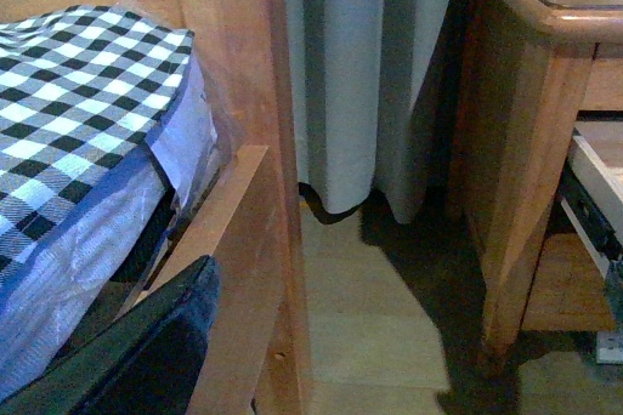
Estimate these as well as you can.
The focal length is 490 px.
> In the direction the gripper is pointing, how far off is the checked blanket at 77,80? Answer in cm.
Close to 17.5 cm.
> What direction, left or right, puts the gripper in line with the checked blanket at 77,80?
Left.
